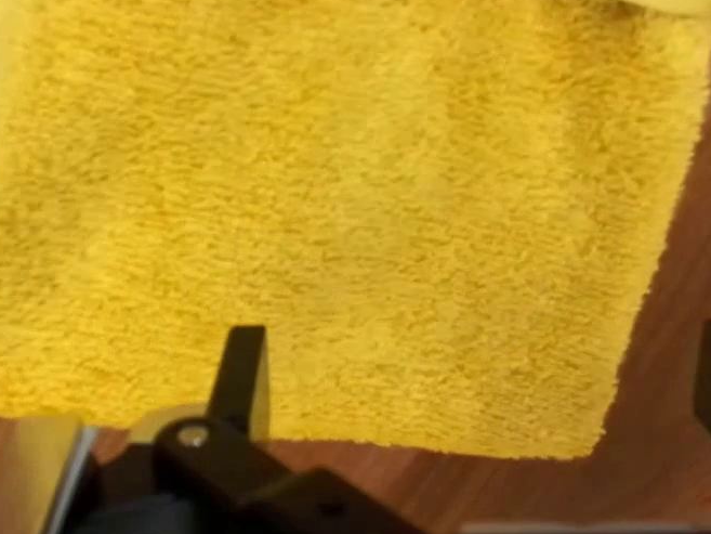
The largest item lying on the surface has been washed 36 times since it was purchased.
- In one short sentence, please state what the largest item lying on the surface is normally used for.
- It is normally used for drying or wiping things.
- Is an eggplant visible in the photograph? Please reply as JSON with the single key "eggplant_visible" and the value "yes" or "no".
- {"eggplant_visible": "no"}
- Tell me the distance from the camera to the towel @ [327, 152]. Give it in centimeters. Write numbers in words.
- Twenty-one centimetres.
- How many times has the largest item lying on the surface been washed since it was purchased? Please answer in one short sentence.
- It has been washed 36 times since it was purchased.
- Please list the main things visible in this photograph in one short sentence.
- The photograph shows a yellow towel, a brown wood-grain surface and parts of a black gripper.
